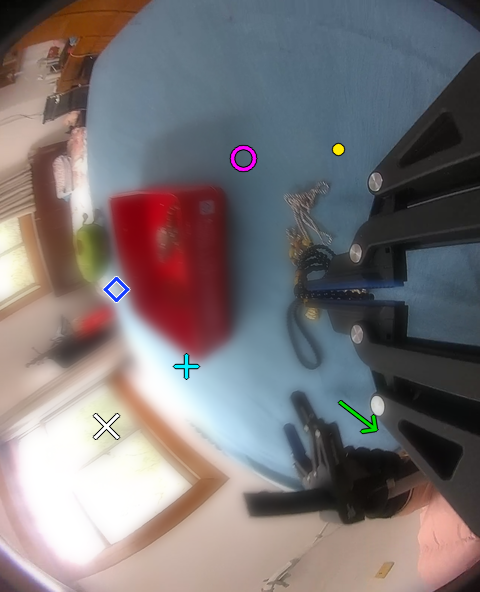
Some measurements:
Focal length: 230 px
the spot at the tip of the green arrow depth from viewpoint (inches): 10.1
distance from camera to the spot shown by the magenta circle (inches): 9.0
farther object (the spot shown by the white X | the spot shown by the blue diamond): spot shown by the white X
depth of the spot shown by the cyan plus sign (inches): 22.6
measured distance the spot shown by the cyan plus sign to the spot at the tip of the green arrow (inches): 18.4
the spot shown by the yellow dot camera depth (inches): 6.4
